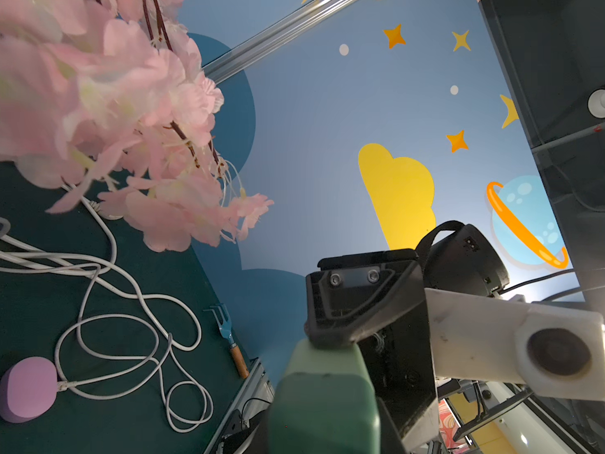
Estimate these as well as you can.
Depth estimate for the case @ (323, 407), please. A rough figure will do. approximately 78 millimetres
